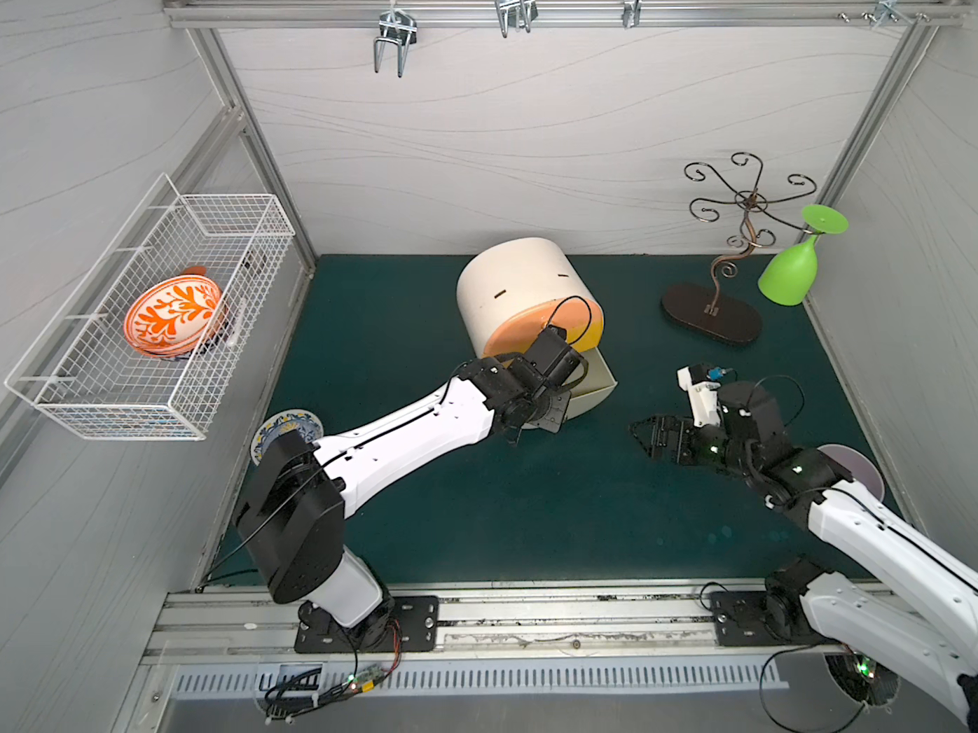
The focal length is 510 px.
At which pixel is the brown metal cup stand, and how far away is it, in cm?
(714, 313), 111.4 cm
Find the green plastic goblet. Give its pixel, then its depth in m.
(788, 280), 0.888 m
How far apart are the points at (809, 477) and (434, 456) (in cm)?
42.0
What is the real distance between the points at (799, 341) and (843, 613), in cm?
61.1
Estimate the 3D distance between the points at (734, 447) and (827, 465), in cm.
11.2
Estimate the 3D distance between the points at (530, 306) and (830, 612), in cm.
54.8
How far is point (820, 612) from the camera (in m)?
0.620
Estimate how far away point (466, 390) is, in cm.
56.4
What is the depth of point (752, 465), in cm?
61.7
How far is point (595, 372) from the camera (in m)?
0.934
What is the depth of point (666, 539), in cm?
83.0
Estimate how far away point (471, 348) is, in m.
0.921
